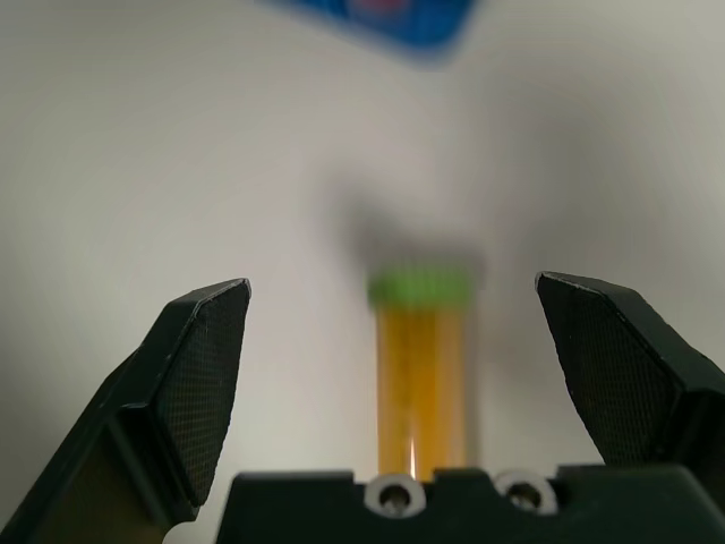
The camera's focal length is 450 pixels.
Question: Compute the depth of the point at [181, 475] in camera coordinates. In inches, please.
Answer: roughly 2.6 inches

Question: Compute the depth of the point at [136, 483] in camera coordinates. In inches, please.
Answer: roughly 2.4 inches

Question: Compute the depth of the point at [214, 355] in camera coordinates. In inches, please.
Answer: roughly 3.2 inches

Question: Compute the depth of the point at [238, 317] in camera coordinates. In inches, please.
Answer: roughly 3.9 inches

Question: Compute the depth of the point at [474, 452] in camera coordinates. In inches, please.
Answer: roughly 5.9 inches

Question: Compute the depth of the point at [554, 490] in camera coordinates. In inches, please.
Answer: roughly 2.2 inches

